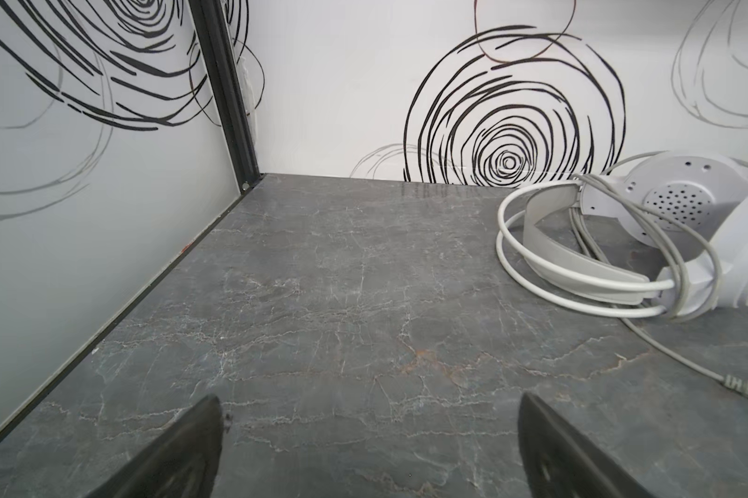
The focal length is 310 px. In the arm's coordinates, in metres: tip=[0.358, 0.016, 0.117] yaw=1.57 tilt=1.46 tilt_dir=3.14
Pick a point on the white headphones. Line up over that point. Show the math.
White headphones: pixel (694, 200)
Spot straight below the gripper: below the picture
Offset right in the picture: about 0.311 m
Offset up in the picture: about 0.208 m
Picture right, in the arm's axes = (cos(yaw), sin(yaw)) = (cos(1.57), sin(1.57)) = (0.001, 1.000)
Picture up, in the arm's axes = (-sin(yaw), cos(yaw)) = (-1.000, 0.001)
Move = offset right * picture right + offset up * picture up = 0.311 * (0.001, 1.000) + 0.208 * (-1.000, 0.001) = (-0.208, 0.311) m
Target = tip + move = (0.358, 0.016) + (-0.208, 0.311) = (0.150, 0.327) m
Length of the move = sqrt((-0.208)^2 + 0.311^2) = 0.374 m
Already lined up (within 0.02 m)? 0.374 >= 0.02, so no
